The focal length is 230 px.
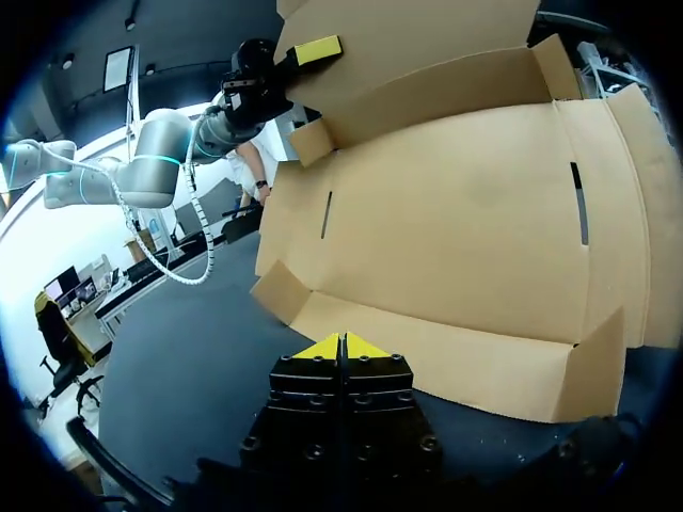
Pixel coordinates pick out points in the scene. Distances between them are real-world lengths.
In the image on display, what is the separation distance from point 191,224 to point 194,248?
1759mm

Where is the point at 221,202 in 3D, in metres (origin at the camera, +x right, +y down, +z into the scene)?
(-1.669, -0.739, 2.685)

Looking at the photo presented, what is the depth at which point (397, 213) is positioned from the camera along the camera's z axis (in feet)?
0.490

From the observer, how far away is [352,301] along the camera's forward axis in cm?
17.3

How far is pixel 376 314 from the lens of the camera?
0.151m

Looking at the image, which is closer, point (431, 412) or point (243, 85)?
point (431, 412)

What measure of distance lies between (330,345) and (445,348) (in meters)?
0.061

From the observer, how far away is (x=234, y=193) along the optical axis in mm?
2823

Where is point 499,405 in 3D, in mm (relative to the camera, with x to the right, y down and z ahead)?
(66, 63, 62)

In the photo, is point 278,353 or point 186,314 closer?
point 278,353

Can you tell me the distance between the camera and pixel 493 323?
96 mm

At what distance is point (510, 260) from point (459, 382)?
0.066 metres

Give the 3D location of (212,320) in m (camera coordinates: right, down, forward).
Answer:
(-0.141, 0.069, 0.207)

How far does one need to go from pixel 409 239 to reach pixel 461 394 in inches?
3.84

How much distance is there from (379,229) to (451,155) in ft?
0.241

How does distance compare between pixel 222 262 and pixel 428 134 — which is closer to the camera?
pixel 428 134

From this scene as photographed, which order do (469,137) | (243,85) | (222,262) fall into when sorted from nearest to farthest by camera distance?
(469,137) < (243,85) < (222,262)

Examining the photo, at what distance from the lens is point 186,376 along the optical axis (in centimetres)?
12.7

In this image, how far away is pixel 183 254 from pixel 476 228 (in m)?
1.339

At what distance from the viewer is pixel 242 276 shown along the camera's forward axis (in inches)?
12.16

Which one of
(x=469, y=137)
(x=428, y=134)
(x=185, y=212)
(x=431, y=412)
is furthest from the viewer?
(x=185, y=212)

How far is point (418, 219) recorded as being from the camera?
5.39 inches

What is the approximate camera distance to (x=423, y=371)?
0.322 ft
